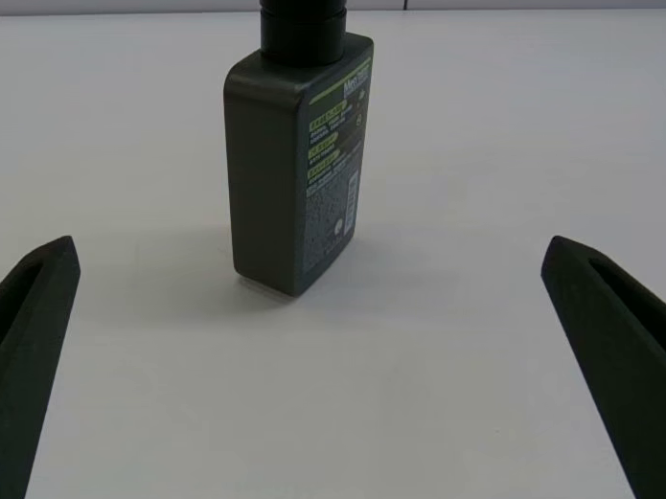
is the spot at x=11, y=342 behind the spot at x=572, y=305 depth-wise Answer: Nope.
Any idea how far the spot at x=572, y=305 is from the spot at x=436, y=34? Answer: 474 mm.
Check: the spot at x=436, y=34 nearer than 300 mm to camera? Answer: Nope.
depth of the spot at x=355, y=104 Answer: 256 mm.
